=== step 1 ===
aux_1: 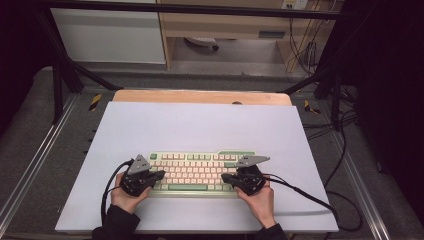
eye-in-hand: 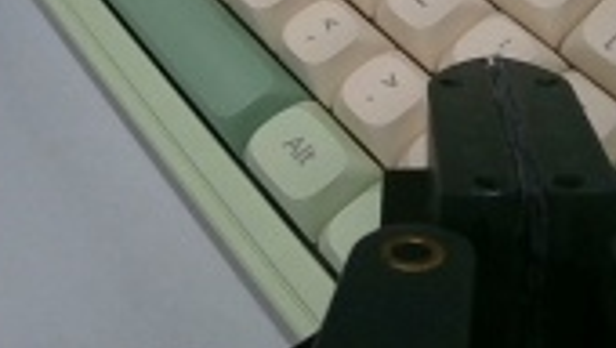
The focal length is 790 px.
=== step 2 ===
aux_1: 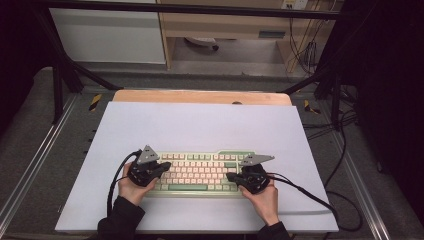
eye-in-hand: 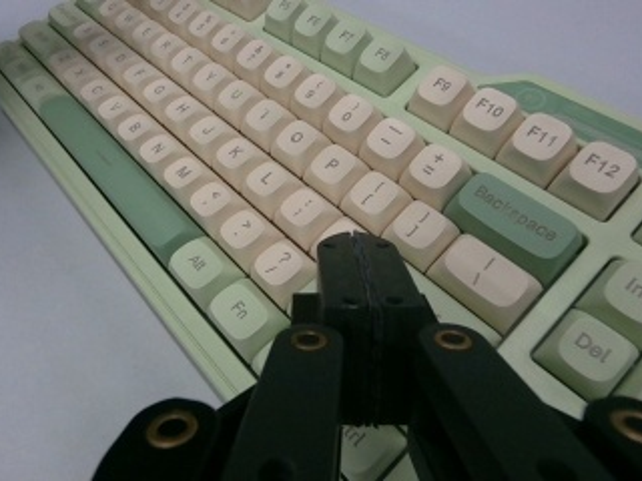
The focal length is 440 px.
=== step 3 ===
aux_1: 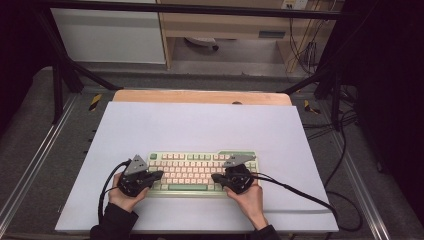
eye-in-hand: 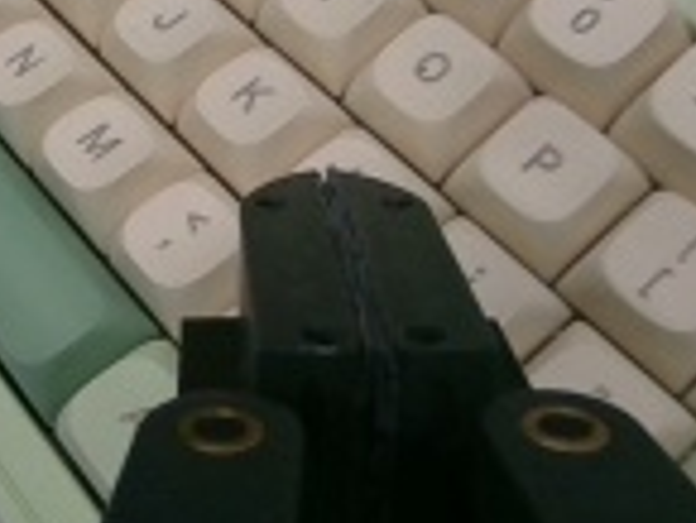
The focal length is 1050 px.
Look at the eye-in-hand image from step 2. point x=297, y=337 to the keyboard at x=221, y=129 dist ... 121 mm
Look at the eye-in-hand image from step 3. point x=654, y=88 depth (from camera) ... 127 mm
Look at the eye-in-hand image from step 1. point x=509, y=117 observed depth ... 83 mm
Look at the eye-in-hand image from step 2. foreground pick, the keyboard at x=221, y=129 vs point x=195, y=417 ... Point x=195, y=417
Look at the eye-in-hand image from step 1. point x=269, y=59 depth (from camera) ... 158 mm
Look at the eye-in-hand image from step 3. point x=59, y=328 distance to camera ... 125 mm
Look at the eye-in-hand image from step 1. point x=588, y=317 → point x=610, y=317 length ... 7 mm
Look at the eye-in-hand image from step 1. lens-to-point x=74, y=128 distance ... 199 mm
